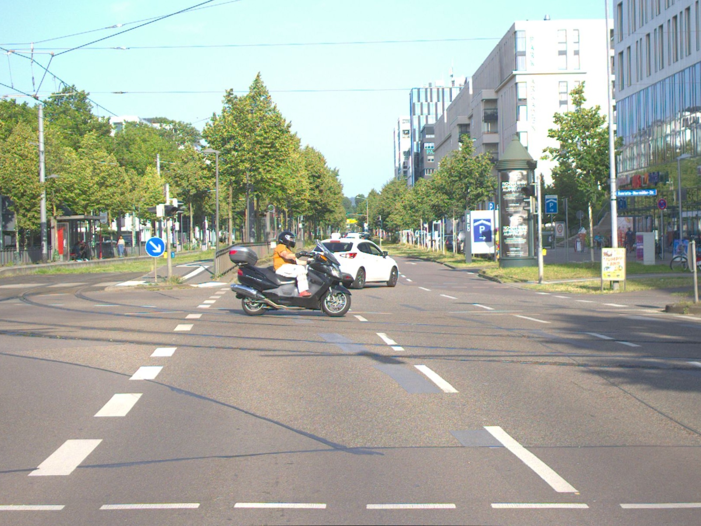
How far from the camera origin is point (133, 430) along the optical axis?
1144cm

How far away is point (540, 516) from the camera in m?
8.01

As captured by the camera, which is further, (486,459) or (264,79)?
(264,79)

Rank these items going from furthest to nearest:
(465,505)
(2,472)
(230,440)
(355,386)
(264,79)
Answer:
(264,79)
(355,386)
(230,440)
(2,472)
(465,505)

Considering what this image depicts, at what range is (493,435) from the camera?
11.2 meters

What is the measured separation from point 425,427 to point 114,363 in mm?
6629

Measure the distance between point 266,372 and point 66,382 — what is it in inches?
81.9

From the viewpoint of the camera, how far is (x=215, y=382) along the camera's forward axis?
1491cm

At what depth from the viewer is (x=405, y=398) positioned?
1336 cm

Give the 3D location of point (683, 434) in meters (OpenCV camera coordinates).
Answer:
(2.48, 1.26, 11.16)

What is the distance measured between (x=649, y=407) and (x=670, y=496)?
13.7ft

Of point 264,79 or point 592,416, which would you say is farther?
point 264,79

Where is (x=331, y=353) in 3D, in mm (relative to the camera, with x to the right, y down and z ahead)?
(-239, 1113, 18492)

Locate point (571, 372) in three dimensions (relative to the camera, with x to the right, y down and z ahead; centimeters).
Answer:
(230, 112, 1556)

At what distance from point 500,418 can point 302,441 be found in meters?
1.97

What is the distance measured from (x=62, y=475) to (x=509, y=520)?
117 inches

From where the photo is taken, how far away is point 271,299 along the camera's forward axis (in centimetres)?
2756

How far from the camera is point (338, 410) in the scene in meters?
12.5

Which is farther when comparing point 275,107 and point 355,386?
point 275,107

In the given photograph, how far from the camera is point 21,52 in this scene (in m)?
33.8

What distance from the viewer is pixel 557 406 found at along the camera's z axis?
41.9 ft

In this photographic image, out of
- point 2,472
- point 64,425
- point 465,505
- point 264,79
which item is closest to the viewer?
point 465,505

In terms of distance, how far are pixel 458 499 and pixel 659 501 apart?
3.73ft
